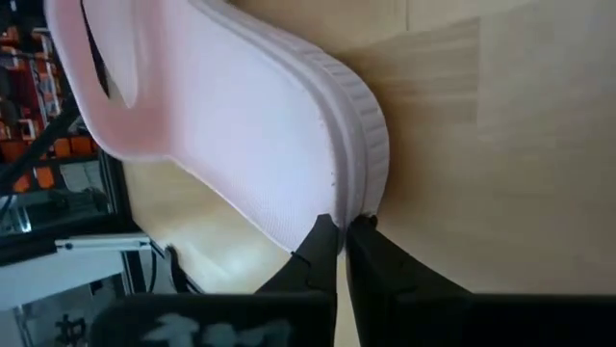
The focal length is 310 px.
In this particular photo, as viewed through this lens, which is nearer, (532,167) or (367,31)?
(532,167)

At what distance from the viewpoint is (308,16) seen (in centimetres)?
13.4

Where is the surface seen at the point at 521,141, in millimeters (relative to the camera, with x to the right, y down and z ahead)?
(60, -10, 88)

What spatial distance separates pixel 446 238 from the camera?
0.110 metres

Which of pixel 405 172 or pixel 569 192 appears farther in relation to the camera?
pixel 405 172

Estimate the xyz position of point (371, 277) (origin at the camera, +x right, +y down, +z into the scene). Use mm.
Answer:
(14, 23, 71)

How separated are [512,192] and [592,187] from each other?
0.059 ft

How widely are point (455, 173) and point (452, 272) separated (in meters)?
0.036

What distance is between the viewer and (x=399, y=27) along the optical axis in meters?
0.106

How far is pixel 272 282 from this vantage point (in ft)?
0.202

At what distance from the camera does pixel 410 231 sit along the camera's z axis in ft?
0.392

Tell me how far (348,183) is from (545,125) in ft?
0.187

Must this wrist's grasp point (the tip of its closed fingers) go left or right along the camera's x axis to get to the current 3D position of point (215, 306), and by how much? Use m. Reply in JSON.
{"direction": "left", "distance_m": 0.021}

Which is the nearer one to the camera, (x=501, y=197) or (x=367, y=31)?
(x=501, y=197)

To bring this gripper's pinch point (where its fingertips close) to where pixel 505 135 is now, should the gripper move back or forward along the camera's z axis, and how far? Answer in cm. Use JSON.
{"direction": "back", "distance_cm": 1.9}

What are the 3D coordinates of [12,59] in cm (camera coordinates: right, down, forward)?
(-163.5, -63.9, 169.8)

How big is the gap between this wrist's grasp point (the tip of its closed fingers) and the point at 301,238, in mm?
40

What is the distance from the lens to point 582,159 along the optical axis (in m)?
0.079

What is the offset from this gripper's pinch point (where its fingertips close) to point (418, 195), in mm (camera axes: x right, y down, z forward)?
(29, -11, 5)

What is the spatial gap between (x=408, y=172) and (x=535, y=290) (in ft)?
0.174

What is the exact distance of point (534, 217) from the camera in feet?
0.293

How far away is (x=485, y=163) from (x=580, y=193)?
0.079 feet

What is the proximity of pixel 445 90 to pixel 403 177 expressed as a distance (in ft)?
0.112

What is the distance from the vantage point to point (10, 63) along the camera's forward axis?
169.5 cm

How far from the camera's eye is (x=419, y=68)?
104mm

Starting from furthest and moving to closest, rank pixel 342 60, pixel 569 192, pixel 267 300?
pixel 342 60, pixel 569 192, pixel 267 300

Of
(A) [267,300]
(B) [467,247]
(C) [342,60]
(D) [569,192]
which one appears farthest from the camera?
(C) [342,60]
